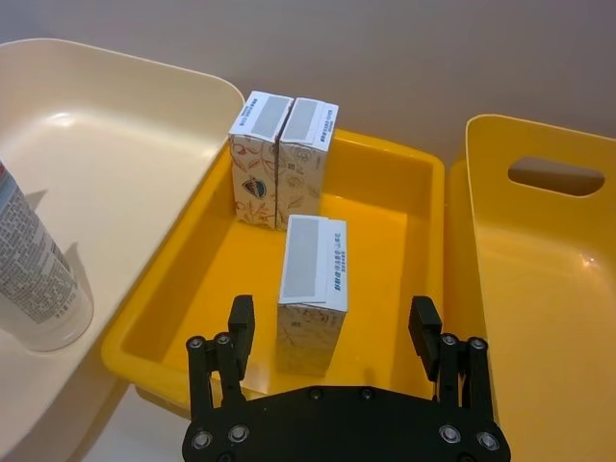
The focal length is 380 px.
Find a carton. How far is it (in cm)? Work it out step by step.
Pixel: (313, 308)
Edges: (280, 293), (347, 298)
Apparent size = √((347 − 280)² + (298 − 293)²) = 67 px
Actual size ≈ 3.4 cm
Distance = focal length × actual size ÷ apparent size = 380 × 3.4 ÷ 67 = 19.3 cm
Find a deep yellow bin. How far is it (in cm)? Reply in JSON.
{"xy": [383, 187], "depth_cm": 35.7}
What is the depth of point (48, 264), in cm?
22.2
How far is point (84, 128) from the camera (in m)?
0.40
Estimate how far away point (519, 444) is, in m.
0.26
